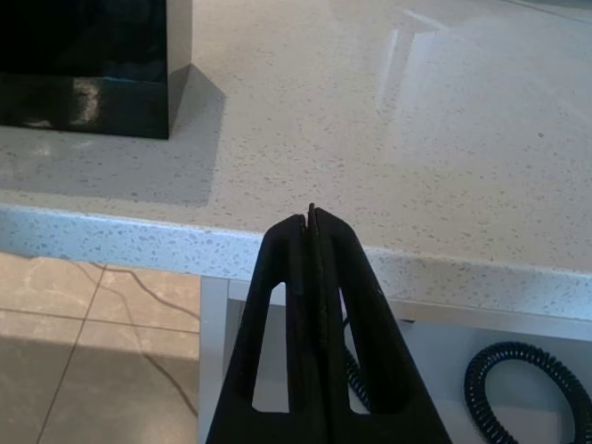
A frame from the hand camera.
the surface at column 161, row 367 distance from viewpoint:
123.3 cm
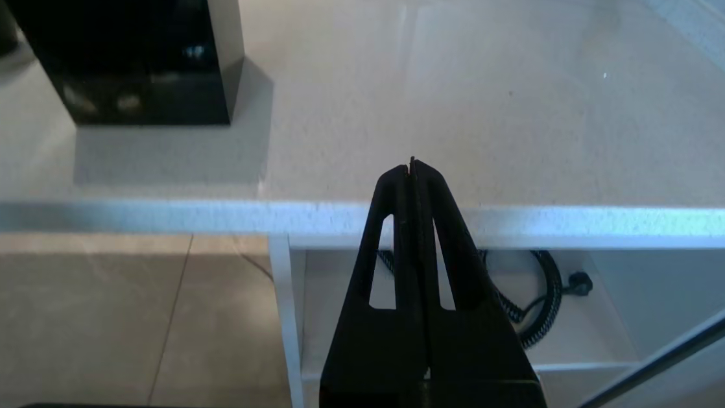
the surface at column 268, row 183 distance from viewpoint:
33.2 cm
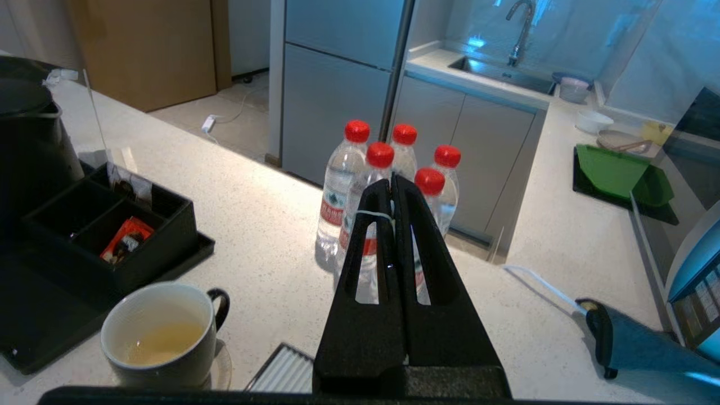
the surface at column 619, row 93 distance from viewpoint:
124.4 cm
